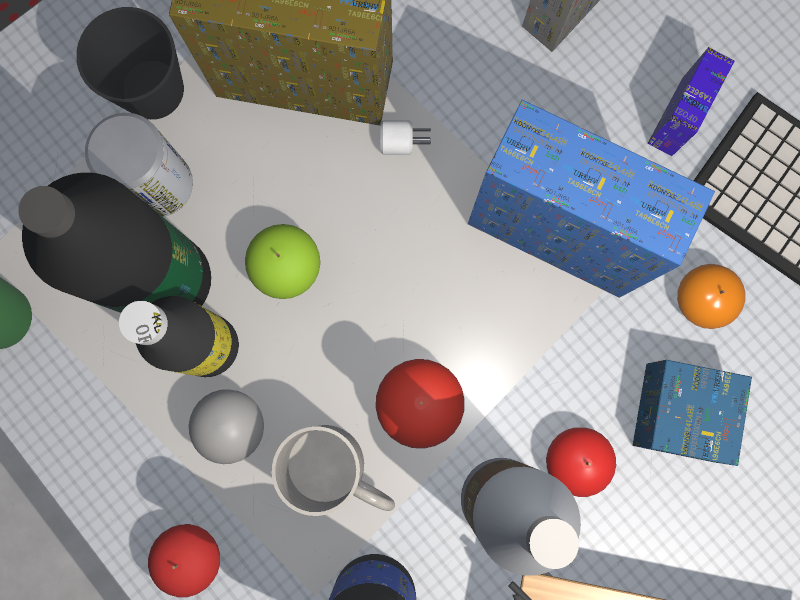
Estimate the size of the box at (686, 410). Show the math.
Physical size ≈ 9.2 cm
Opposite edges: (640, 402), (744, 420)
Apparent size = √((744 − 640)² + (420 − 402)²) = 106 px
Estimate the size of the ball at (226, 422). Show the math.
Physical size ≈ 6.5 cm
Opposite edges: (226, 389), (226, 463)
Apparent size = 463 − 389 = 74 px
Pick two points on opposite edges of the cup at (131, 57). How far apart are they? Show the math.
Physical size ≈ 9.9 cm
Opposite edges: (83, 31), (183, 86)
Apparent size = √((183 − 83)² + (86 − 31)²) = 114 px
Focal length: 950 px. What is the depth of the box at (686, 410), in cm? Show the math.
Distance = focal length × physical size ÷ apparent size = 950 × 9.2 ÷ 106 = 82.5 cm
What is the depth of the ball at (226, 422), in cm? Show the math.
Distance = focal length × physical size ÷ apparent size = 950 × 6.5 ÷ 74 = 83.4 cm
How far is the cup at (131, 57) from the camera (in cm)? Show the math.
Distance = focal length × physical size ÷ apparent size = 950 × 9.9 ÷ 114 = 82.5 cm
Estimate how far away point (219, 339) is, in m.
0.797
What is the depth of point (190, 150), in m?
0.915
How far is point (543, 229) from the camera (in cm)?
79.0
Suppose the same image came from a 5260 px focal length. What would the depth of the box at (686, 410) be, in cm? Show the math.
Distance = focal length × physical size ÷ apparent size = 5260 × 9.2 ÷ 106 = 456.5 cm
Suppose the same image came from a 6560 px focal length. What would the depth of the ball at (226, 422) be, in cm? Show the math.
Distance = focal length × physical size ÷ apparent size = 6560 × 6.5 ÷ 74 = 576.2 cm
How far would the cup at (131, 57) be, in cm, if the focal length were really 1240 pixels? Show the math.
Distance = focal length × physical size ÷ apparent size = 1240 × 9.9 ÷ 114 = 107.7 cm
